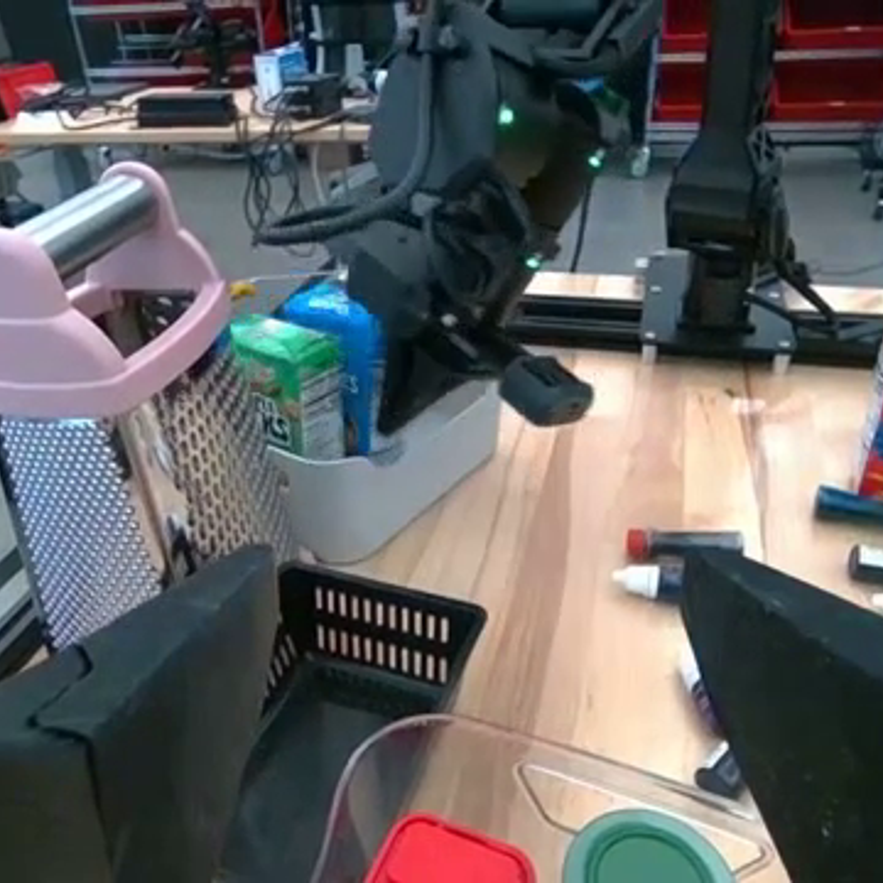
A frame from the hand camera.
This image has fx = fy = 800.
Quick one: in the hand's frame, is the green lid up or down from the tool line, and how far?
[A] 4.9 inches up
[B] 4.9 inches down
B
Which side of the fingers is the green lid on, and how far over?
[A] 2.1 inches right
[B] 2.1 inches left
A
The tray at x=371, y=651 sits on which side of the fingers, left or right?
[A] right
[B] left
B
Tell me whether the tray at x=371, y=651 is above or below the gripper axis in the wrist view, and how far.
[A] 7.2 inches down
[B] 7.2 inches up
A
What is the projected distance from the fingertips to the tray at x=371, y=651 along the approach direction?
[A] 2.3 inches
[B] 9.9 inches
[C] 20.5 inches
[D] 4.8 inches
B
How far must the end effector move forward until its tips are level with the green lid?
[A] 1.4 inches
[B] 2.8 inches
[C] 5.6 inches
B
